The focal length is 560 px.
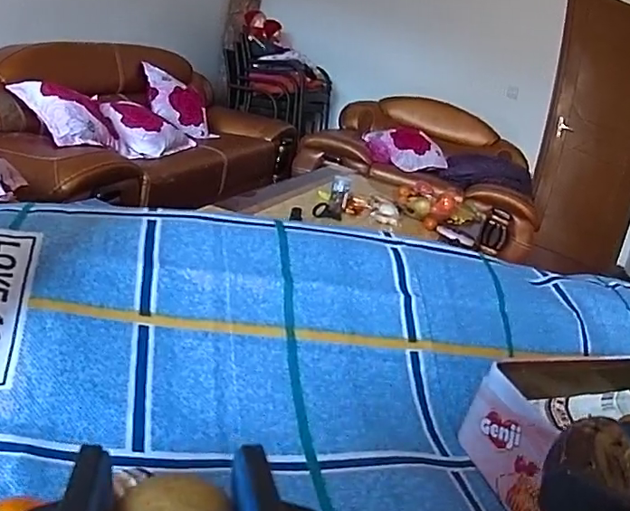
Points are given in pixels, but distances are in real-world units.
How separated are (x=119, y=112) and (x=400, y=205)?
131.3 cm

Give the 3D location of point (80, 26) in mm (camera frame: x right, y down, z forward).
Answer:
(-1233, -1335, 2736)

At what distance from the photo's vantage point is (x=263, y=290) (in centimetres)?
30.8

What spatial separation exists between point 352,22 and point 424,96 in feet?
2.649

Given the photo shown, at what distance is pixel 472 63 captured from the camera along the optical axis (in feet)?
13.297

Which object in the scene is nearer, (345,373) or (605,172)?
(345,373)

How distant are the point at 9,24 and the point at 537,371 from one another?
9.137 ft

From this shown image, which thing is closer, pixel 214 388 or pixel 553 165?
pixel 214 388

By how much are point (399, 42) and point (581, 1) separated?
1.580 metres

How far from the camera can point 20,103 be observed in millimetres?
1982

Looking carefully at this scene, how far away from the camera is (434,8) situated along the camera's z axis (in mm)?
4010

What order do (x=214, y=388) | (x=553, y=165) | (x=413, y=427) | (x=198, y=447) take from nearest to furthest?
(x=198, y=447)
(x=214, y=388)
(x=413, y=427)
(x=553, y=165)

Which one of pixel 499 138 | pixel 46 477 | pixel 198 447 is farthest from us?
pixel 499 138

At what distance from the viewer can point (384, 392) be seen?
0.300m

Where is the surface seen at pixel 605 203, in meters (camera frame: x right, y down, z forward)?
(2.403, -0.480, 4.079)

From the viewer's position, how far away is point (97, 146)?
197.8 cm

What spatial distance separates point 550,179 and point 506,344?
4253 mm

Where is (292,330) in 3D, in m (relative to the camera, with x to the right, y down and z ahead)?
(-0.012, 0.041, 0.301)

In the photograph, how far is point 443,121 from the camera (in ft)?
12.624

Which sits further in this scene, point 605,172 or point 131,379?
point 605,172

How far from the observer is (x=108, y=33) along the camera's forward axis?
296.6 cm

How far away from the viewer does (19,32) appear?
233.4 centimetres

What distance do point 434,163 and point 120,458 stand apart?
3424 millimetres
